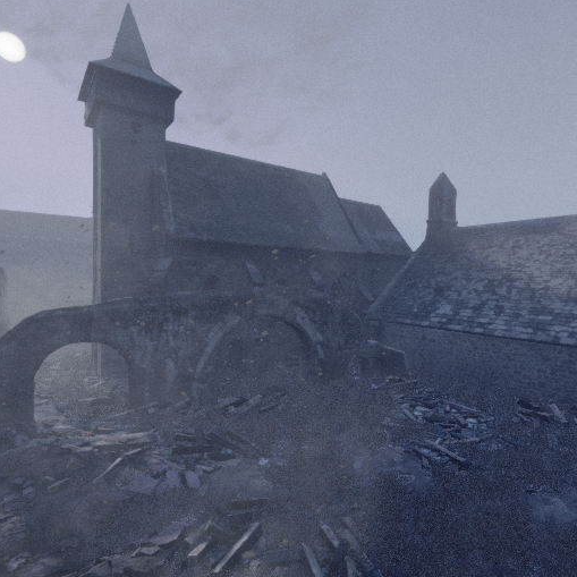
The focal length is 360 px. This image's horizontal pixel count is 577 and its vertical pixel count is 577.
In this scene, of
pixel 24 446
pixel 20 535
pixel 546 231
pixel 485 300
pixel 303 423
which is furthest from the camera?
pixel 546 231

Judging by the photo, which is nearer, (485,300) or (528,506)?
(528,506)

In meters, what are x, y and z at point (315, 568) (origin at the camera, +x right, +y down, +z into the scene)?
(0.47, 4.71, 6.12)

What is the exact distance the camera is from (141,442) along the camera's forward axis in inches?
438

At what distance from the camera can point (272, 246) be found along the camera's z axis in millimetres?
20472

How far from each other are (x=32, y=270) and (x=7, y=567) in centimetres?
3644

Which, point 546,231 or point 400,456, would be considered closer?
point 400,456

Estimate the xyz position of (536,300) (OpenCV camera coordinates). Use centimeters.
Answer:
(1177, 57, 1662)

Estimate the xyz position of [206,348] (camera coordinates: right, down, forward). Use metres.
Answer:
(-3.26, 2.41, 14.85)

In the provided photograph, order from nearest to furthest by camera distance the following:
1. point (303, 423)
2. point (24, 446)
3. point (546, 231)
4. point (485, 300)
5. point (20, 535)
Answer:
point (20, 535) < point (24, 446) < point (303, 423) < point (485, 300) < point (546, 231)

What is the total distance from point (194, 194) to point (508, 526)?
19070mm

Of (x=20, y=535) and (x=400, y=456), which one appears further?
(x=400, y=456)

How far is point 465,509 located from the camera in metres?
7.77

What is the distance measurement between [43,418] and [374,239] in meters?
22.2

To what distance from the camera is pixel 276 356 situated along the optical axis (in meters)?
21.4

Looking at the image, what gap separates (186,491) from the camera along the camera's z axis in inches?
341

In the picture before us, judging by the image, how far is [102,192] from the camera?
60.6ft

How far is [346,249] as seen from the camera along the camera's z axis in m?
23.9

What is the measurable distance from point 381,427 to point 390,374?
6.86m

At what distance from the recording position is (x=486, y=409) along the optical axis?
14318 mm

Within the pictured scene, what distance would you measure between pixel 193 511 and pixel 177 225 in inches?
531

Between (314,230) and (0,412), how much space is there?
17.7 metres

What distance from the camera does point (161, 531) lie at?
6931 millimetres
